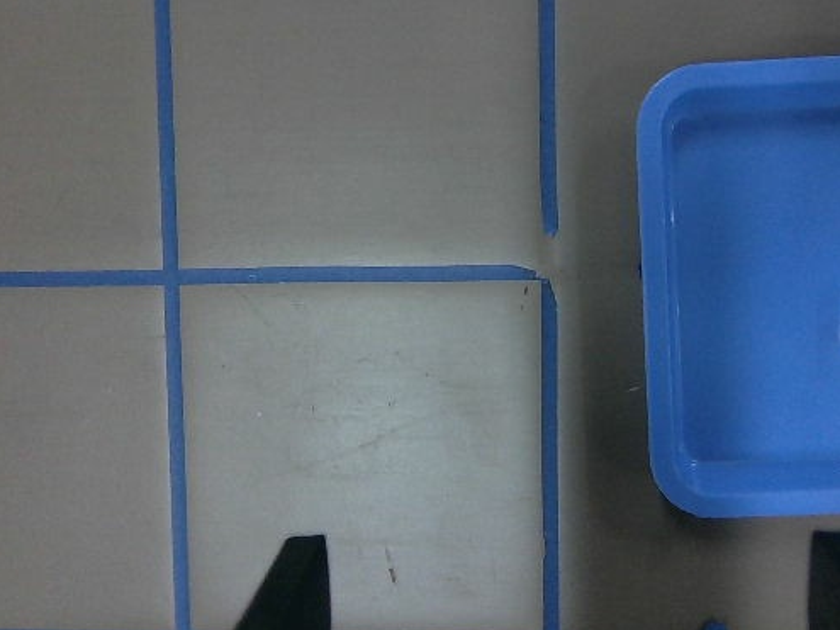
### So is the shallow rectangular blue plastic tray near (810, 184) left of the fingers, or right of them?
Easy: right.

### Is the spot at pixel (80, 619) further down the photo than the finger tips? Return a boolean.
True.

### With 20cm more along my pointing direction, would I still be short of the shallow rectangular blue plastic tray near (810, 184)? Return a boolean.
true

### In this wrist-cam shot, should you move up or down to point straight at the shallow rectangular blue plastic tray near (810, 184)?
Up from the camera's view.

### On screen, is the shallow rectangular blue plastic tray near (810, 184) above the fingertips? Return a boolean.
True.

